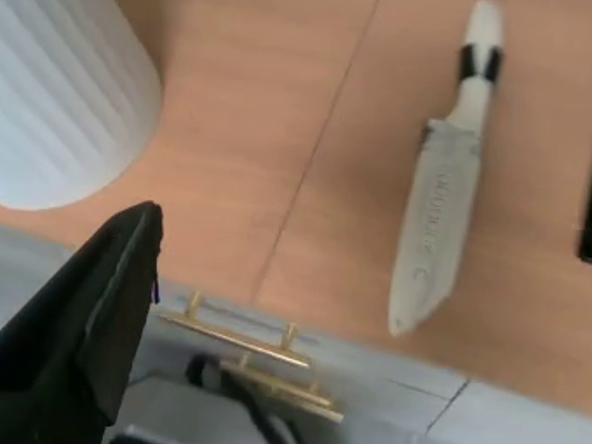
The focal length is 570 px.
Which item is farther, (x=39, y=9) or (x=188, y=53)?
(x=188, y=53)

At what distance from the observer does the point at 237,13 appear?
1.567 ft

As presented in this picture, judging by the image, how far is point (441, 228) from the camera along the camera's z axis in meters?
0.371

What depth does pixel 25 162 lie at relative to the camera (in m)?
0.383

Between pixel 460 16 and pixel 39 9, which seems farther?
pixel 460 16

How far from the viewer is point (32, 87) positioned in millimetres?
340

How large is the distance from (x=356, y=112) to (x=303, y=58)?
66 millimetres

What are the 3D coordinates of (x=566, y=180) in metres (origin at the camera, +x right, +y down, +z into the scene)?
(0.190, -0.030, 0.388)

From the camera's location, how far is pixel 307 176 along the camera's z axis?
412 mm

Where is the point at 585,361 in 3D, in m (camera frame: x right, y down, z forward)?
(0.184, 0.088, 0.348)

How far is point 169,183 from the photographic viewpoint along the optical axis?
423mm

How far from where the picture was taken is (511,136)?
40.5cm

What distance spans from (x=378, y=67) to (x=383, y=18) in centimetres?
4.8

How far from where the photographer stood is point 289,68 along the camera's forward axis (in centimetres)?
45.1

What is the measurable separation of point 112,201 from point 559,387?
0.329 m

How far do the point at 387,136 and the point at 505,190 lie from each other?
93mm
